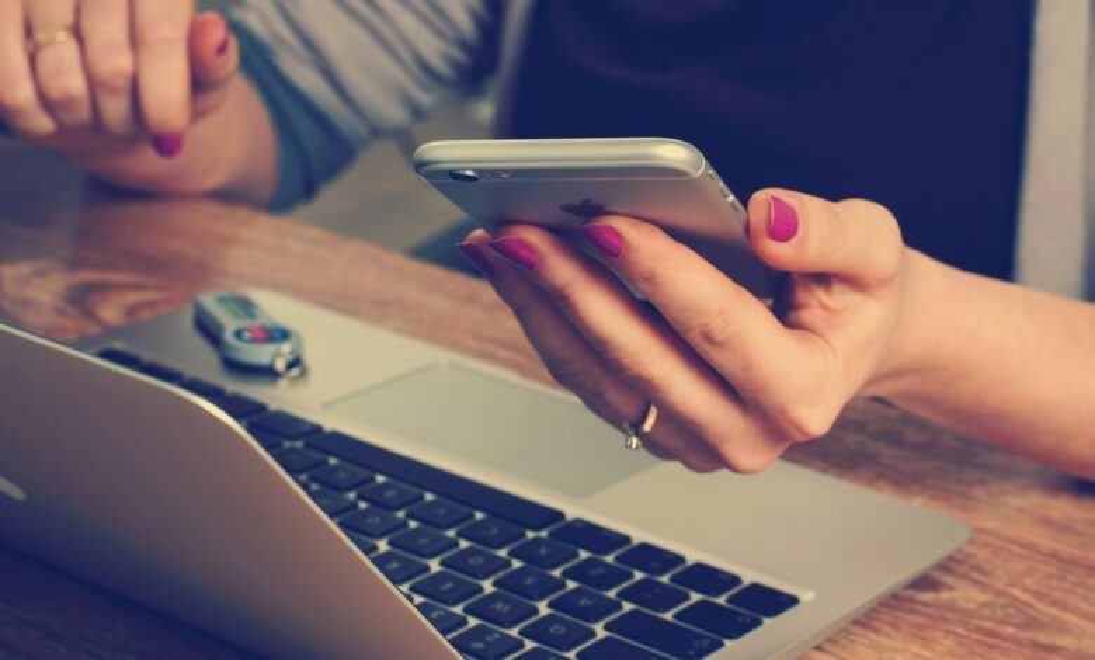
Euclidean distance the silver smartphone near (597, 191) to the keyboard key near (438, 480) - 12.3 centimeters
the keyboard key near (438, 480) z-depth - 60.8 centimeters
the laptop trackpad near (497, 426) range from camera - 66.0 centimeters
